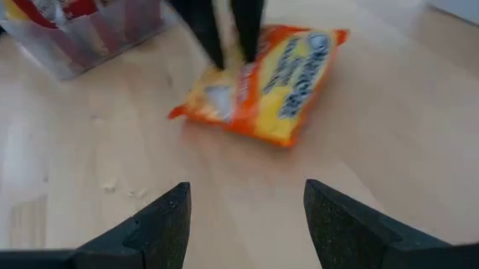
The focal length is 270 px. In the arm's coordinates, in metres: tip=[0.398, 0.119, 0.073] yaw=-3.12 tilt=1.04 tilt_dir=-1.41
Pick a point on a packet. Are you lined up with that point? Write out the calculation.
Packet: at (252, 97)
Spot straight below the gripper: (266, 253)
Offset right in the image ≈ 0.002 m
Offset up in the image ≈ 0.125 m
Image right, in the arm's axes = (cos(yaw), sin(yaw)) = (cos(-3.12), sin(-3.12)) = (-1.000, -0.022)
Image up, in the arm's axes = (-sin(yaw), cos(yaw)) = (0.022, -1.000)
Move = offset right × image right + offset up × image up = 0.002 × (-1.000, -0.022) + 0.125 × (0.022, -1.000) = (0.001, -0.125) m
Target = tip + move = (0.398, 0.119) + (0.001, -0.125) = (0.399, -0.006) m
Distance to move = √(0.001² + (-0.125)²) = 0.125 m
Lined up (within 0.02 m)? 0.125 ≥ 0.02, so no
